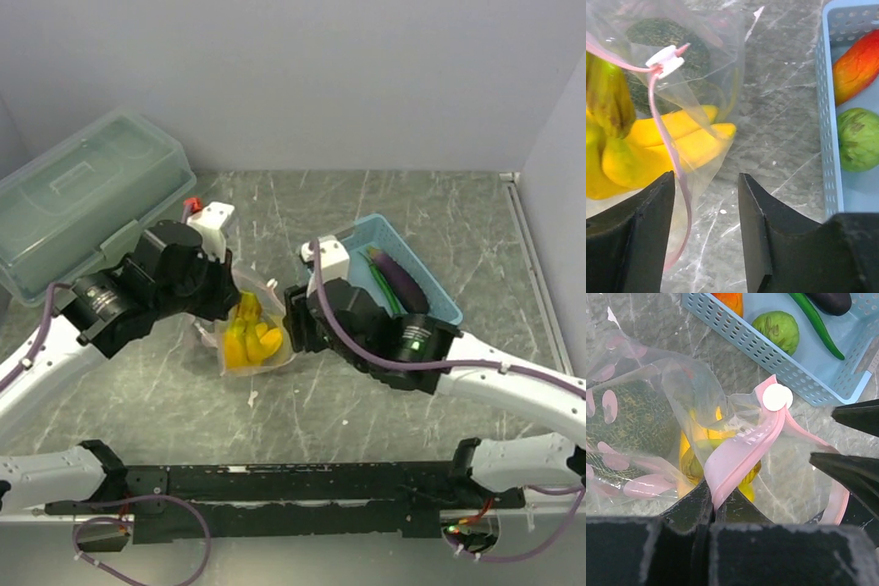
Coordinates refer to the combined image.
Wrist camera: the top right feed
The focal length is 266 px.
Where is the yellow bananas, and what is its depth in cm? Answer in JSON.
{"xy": [637, 153], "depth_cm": 21.8}
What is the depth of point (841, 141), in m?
0.294
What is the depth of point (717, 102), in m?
0.383
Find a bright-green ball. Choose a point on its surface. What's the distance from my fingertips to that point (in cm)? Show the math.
Where the fingertips would meet: pixel (707, 178), depth ≈ 14.9 cm
Bright-green ball: pixel (864, 138), depth ≈ 27.9 cm
Ahead = object depth - fingertip depth = 27.9 - 14.9 = 13.0 cm
Right of the fingertips ≈ 16.2 cm
Down from the fingertips ≈ -2.6 cm
Total distance = √(ahead² + right² + down²) = √(13.0² + 16.2² + (-2.6)²) = 20.9 cm
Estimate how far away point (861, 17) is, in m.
0.312
